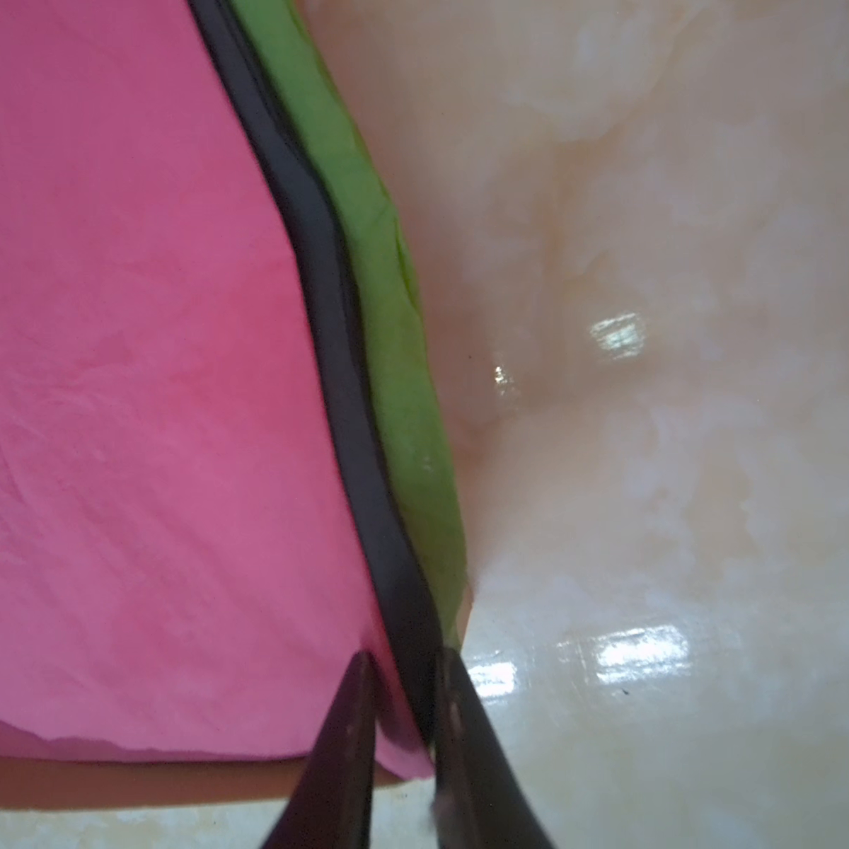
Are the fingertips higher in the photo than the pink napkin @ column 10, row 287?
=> No.
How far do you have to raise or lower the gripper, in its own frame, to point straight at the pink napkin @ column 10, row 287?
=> Move the gripper 6.2 centimeters up.
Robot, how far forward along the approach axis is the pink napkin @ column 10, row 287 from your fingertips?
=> Looks like 4.9 centimeters.
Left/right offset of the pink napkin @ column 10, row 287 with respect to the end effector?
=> Around 9.3 centimeters to the left.
